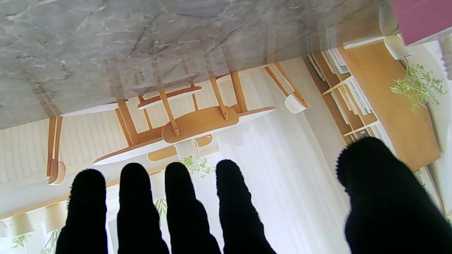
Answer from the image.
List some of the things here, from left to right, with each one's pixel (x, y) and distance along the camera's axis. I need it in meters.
green potted plant: [19, 241], 0.434 m
white lampshade: [21, 224], 0.438 m
white lampshade: [55, 214], 0.455 m
white lampshade: [157, 180], 0.491 m
green potted plant: [160, 205], 0.476 m
white lampshade: [184, 149], 0.512 m
green potted plant: [196, 165], 0.502 m
wooden chair: [198, 124], 0.529 m
white lampshade: [396, 46], 0.646 m
wooden bookshelf: [410, 134], 0.572 m
green potted plant: [418, 85], 0.613 m

